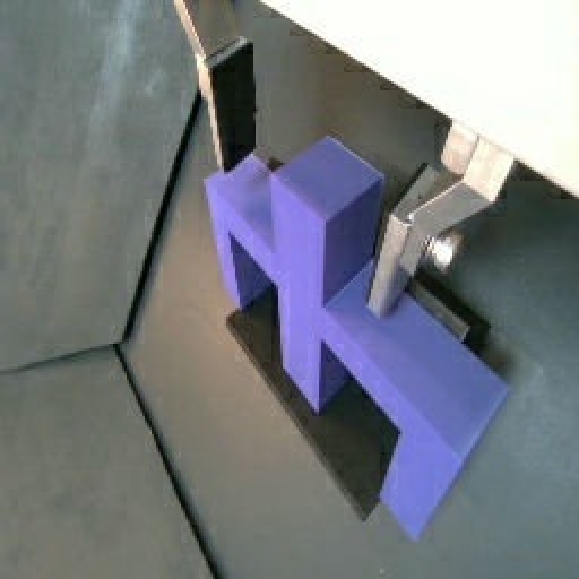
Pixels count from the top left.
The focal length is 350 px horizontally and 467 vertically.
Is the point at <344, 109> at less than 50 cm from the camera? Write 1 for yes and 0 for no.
1
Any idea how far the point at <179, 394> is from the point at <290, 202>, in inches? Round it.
approx 9 in
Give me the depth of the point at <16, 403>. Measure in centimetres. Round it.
Close to 37 cm.
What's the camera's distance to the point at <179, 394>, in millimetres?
The point at <179, 394> sits about 321 mm away.
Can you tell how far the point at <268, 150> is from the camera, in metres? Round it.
Roughly 0.26 m from the viewpoint.
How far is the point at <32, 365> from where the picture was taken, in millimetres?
It's roughly 393 mm from the lens.
